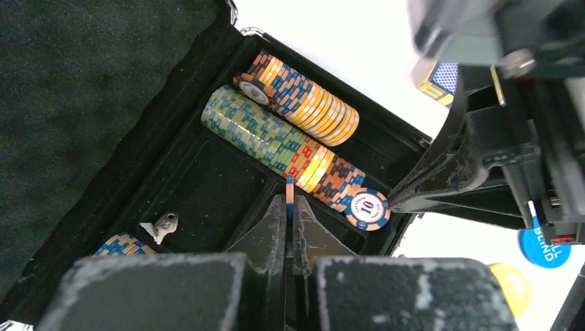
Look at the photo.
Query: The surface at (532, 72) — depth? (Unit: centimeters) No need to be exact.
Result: 6
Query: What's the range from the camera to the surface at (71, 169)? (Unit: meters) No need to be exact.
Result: 0.21
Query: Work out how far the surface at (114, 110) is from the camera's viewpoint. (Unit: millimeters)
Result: 215
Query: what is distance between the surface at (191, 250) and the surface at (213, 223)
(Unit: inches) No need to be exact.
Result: 1
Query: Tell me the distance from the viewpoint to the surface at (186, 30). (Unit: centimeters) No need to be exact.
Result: 23
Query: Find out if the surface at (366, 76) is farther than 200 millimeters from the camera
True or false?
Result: true
